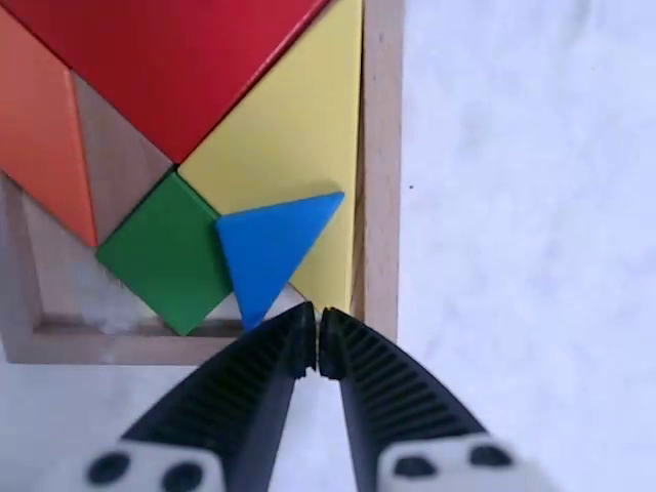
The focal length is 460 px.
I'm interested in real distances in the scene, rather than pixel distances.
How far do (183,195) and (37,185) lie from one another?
0.039 meters

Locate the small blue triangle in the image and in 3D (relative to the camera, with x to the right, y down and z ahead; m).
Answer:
(269, 252), at (-0.019, 0.002, 0.123)

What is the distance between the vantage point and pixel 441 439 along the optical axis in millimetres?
79

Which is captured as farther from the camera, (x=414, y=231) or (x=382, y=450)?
(x=414, y=231)

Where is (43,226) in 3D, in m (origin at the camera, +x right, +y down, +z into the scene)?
(-0.084, -0.006, 0.133)

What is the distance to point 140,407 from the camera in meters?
0.152

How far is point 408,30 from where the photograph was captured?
116mm

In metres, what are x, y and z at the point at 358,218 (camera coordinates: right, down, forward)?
(0.005, -0.008, 0.127)

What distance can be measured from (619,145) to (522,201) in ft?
0.092

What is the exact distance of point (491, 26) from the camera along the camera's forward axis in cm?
11.5

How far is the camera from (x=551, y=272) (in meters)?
0.134

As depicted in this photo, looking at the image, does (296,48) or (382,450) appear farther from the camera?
(296,48)

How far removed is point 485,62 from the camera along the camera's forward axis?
0.385 feet

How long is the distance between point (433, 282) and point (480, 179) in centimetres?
3.2

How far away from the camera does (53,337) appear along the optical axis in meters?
0.140

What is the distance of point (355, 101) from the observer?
0.115 m

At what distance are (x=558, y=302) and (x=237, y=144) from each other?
0.333ft
